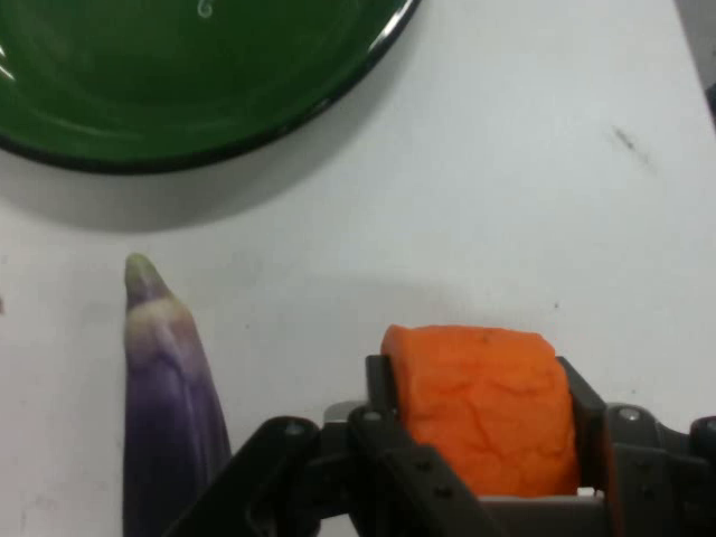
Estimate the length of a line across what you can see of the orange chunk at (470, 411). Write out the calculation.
Real span ≈ 3.8 cm
Edges: (399, 411), (572, 411)
Span in the image = 572 − 399 = 173 px
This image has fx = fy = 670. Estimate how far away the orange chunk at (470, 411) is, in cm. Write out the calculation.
Distance from the camera = focal length × real span / span in the image = 670 × 3.8 / 173 = 14.7 cm
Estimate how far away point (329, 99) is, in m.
0.242
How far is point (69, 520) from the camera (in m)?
0.241
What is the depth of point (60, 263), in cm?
26.1
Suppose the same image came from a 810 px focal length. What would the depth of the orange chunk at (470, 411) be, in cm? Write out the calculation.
Distance from the camera = focal length × real span / span in the image = 810 × 3.8 / 173 = 17.8 cm
